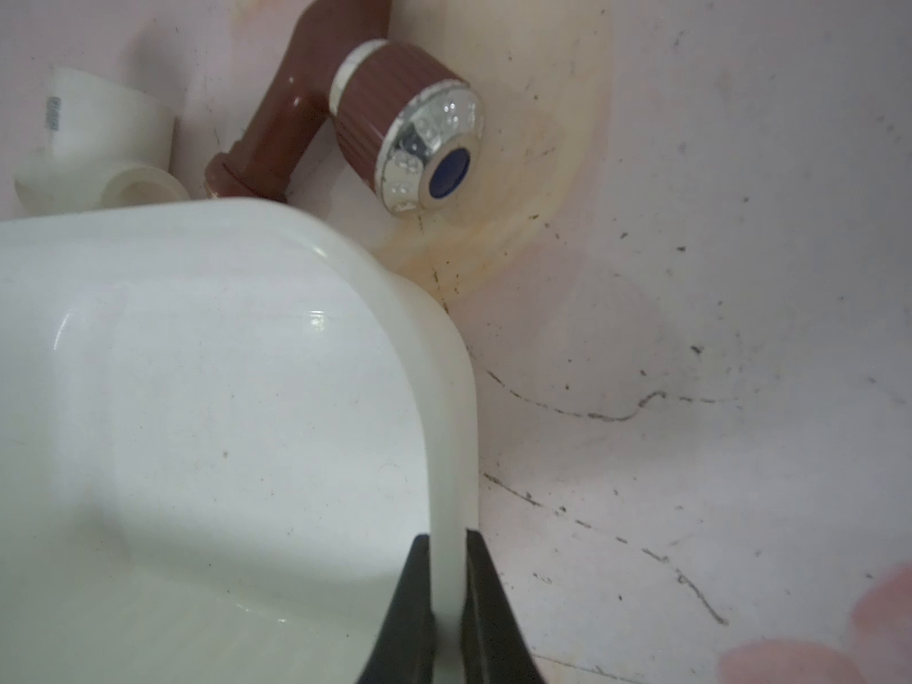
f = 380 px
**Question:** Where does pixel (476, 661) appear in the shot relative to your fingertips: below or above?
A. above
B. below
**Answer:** B

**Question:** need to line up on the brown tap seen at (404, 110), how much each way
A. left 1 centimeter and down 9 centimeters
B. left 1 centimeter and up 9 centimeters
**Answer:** B

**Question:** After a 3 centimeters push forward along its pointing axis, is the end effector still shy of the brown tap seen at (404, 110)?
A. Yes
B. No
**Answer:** A

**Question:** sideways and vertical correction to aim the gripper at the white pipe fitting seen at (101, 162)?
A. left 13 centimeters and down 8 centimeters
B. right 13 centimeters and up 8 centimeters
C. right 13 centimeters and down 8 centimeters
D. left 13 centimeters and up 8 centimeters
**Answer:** D

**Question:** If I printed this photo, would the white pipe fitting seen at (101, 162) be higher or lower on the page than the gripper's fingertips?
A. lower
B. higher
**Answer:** B

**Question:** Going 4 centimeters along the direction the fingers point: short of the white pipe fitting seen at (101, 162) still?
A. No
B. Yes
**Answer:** B

